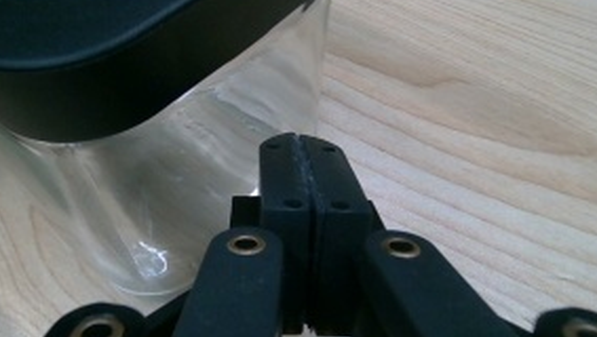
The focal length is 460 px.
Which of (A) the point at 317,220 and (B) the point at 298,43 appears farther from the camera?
(B) the point at 298,43

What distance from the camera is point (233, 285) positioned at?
2.49 inches

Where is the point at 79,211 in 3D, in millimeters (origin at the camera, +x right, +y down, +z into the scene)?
(-68, 13, 137)

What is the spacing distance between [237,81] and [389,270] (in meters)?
0.120

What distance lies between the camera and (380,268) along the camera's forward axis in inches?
2.71

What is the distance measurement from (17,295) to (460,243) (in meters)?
0.126

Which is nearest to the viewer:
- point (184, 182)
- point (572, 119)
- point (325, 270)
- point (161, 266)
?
point (325, 270)

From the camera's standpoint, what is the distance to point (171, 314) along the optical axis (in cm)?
6.5

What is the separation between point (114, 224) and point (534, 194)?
130 millimetres

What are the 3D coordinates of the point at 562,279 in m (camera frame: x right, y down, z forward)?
(0.072, 0.030, 0.132)

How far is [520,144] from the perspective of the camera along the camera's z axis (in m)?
0.160

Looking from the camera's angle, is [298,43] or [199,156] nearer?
[199,156]

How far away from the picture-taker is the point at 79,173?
144mm

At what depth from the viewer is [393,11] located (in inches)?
7.97

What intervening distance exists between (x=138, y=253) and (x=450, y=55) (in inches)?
5.48

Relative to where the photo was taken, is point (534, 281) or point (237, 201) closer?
point (237, 201)

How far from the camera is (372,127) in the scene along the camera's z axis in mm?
162

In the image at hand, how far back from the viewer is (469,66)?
183 millimetres

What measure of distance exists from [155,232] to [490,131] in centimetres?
11.7

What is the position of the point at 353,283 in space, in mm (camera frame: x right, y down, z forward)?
(9, 20, 80)

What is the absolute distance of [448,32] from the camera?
195 mm

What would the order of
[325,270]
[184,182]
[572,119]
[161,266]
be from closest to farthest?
[325,270] < [161,266] < [184,182] < [572,119]

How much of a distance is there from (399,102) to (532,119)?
4.6cm
